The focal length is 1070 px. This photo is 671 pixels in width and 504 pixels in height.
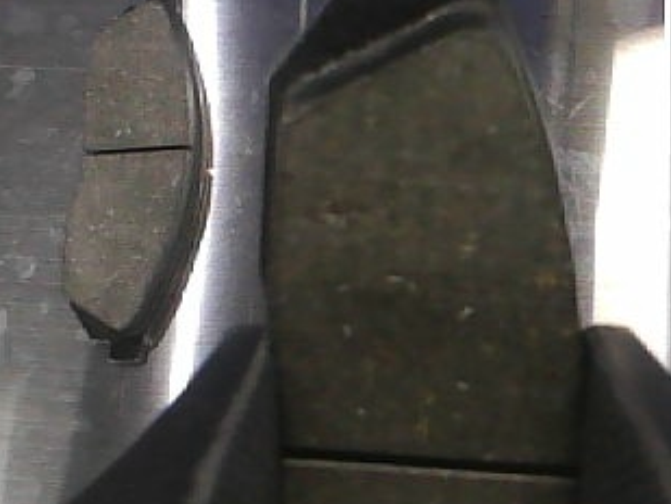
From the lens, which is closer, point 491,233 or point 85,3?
point 491,233

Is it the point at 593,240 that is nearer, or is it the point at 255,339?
the point at 255,339

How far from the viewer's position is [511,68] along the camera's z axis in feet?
0.368

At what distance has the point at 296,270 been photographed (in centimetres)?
11.5

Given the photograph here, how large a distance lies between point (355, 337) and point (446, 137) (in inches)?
0.91

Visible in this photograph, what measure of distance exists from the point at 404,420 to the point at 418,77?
0.036 metres

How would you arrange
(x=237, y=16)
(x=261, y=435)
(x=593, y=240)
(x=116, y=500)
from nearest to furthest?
(x=116, y=500) → (x=261, y=435) → (x=593, y=240) → (x=237, y=16)

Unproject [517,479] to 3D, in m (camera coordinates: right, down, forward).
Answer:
(0.019, 0.024, 0.116)

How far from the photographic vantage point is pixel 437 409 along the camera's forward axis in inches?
4.54

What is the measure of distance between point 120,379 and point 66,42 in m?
0.114

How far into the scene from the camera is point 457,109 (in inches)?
4.44

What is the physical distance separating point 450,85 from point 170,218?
0.727 ft

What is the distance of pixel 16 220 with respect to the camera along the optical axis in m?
0.346

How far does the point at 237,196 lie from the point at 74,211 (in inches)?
1.88

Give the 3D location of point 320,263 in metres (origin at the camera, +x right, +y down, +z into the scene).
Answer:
(-0.001, 0.001, 0.114)

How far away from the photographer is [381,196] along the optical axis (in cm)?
11.4

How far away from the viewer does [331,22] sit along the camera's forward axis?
117mm

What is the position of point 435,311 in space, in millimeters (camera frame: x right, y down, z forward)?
(11, 6, 114)

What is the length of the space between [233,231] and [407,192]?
0.224 metres

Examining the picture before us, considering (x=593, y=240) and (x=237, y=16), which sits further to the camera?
(x=237, y=16)

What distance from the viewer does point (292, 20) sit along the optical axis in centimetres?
35.0

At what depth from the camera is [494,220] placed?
0.113m

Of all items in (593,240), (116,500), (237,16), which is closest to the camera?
(116,500)
